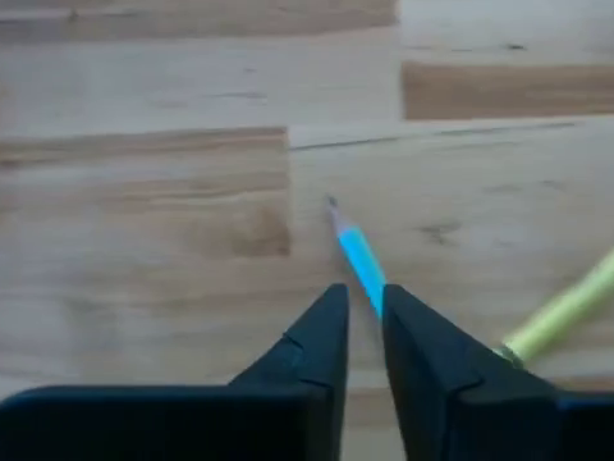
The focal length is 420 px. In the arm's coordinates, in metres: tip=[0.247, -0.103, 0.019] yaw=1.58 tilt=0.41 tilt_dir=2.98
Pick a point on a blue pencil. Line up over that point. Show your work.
Blue pencil: at (357, 260)
Where the gripper would land: (357, 296)
Offset right in the picture ≈ -0.001 m
Offset up in the picture ≈ 0.012 m
Picture right, in the arm's axes = (cos(yaw), sin(yaw)) = (cos(1.58), sin(1.58)) = (-0.009, 1.000)
Picture up, in the arm's axes = (-sin(yaw), cos(yaw)) = (-1.000, -0.009)
Move = offset right × picture right + offset up × picture up = -0.001 × (-0.009, 1.000) + 0.012 × (-1.000, -0.009) = (-0.012, -0.001) m
New position = tip + move = (0.247, -0.103) + (-0.012, -0.001) = (0.235, -0.104) m
Distance to move = √((-0.012)² + (-0.001)²) = 0.012 m
Lined up already (within 0.02 m)? 0.012 < 0.02, so yes
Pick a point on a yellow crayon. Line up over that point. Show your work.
Yellow crayon: at (587, 291)
Where the gripper would land: (357, 296)
Offset right in the picture ≈ 0.076 m
Offset up in the picture ≈ 0.001 m
Picture right, in the arm's axes = (cos(yaw), sin(yaw)) = (cos(1.58), sin(1.58)) = (-0.009, 1.000)
Picture up, in the arm's axes = (-sin(yaw), cos(yaw)) = (-1.000, -0.009)
Move = offset right × picture right + offset up × picture up = 0.076 × (-0.009, 1.000) + 0.001 × (-1.000, -0.009) = (-0.002, 0.076) m
New position = tip + move = (0.247, -0.103) + (-0.002, 0.076) = (0.245, -0.027) m
Distance to move = √((-0.002)² + 0.076²) = 0.076 m
Lined up already (within 0.02 m)? 0.076 ≥ 0.02, so no
